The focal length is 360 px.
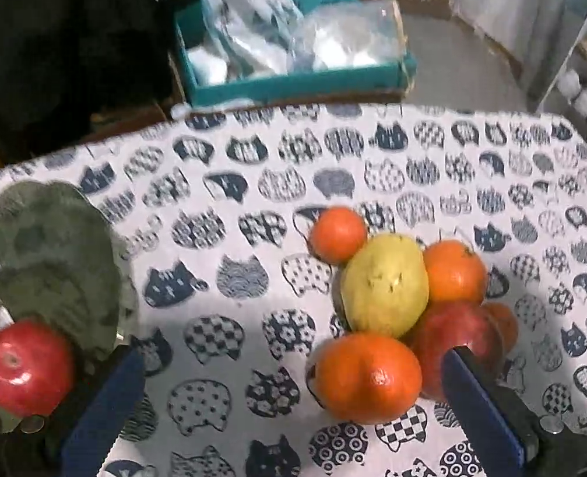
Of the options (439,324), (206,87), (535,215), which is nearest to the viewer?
(439,324)

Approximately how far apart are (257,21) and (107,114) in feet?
1.493

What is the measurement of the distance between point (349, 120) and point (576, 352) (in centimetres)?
33.6

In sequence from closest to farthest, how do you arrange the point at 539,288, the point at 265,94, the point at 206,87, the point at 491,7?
the point at 539,288
the point at 206,87
the point at 265,94
the point at 491,7

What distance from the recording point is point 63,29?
1.285 feet

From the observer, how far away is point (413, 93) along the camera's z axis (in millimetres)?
1079

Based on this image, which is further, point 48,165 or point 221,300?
point 48,165

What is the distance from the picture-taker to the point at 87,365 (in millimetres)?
224

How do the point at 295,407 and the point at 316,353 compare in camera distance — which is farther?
the point at 316,353

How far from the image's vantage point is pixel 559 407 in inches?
8.45

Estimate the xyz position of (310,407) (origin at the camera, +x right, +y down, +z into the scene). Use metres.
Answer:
(0.012, 0.115, 0.224)

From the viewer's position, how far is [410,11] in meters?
1.477

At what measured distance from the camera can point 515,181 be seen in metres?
0.371

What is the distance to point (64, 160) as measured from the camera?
30.5 cm

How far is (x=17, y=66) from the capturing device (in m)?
0.348

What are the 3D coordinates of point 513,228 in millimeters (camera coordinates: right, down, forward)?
(239, -11, 337)

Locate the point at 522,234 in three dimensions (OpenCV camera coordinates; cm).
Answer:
(25.0, -0.5, 33.5)

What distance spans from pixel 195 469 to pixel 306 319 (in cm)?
13.3

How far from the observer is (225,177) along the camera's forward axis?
31.2cm

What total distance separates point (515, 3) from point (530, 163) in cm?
146.0

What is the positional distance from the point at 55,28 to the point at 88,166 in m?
0.289

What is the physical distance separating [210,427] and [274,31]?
510mm

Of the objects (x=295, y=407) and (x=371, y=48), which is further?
(x=371, y=48)
